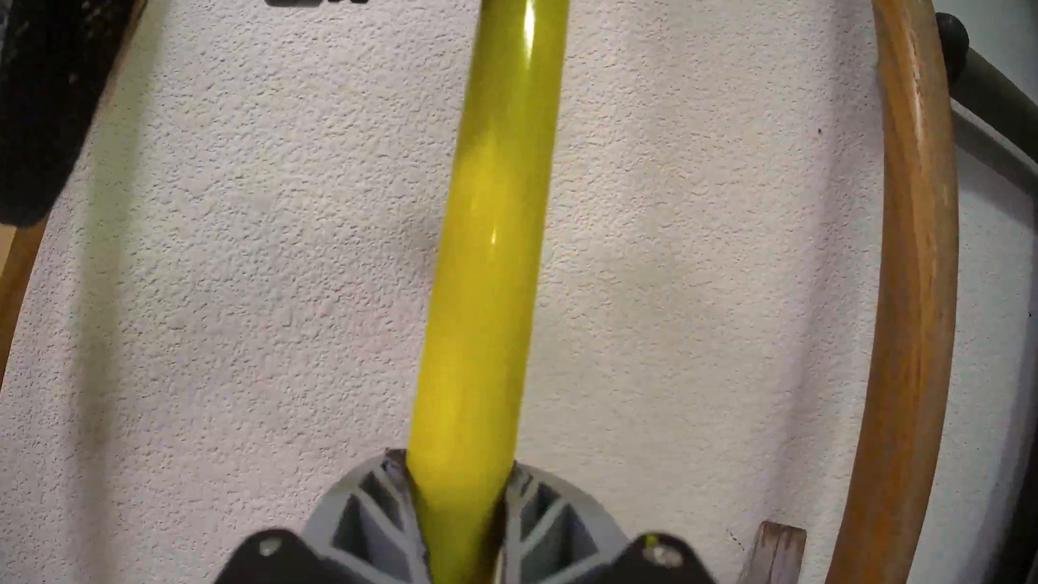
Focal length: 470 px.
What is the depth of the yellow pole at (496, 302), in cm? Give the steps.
Physical size ≈ 2.4 cm
Edge pixels: (432, 293), (533, 308)
Size in pixels = √((533 − 432)² + (308 − 293)²) = 102 px
Depth = focal length × physical size / size in pixels = 470 × 2.4 / 102 = 11.1 cm
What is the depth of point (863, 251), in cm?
23.5
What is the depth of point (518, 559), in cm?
8.0
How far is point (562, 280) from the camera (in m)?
0.233
